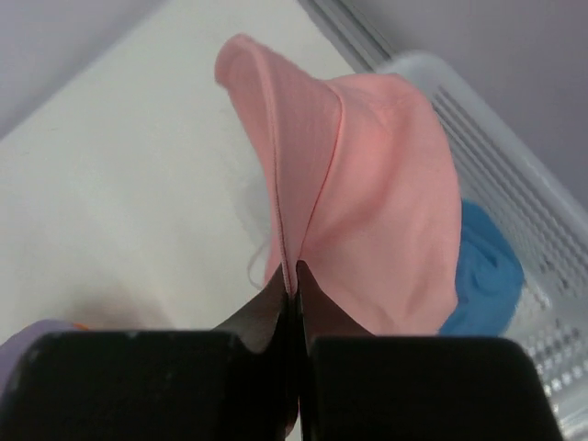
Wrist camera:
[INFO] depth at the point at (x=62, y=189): 57.2 cm
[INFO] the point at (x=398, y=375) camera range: 3.2 cm
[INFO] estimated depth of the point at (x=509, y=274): 36.9 cm
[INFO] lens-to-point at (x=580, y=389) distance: 29.2 cm
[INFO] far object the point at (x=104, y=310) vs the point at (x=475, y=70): the point at (x=104, y=310)
